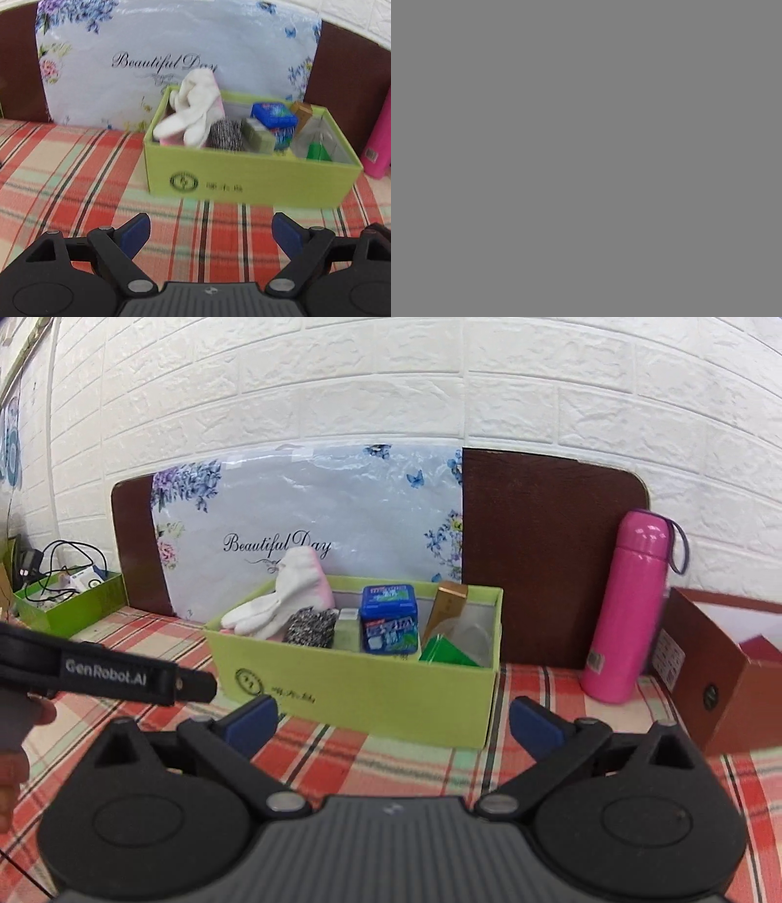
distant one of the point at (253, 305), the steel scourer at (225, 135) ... steel scourer at (225, 135)
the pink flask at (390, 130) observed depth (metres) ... 0.327
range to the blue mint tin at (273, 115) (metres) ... 0.314
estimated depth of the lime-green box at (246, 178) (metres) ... 0.281
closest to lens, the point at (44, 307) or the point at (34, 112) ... point at (44, 307)
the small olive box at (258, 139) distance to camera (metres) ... 0.292
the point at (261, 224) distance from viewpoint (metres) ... 0.293
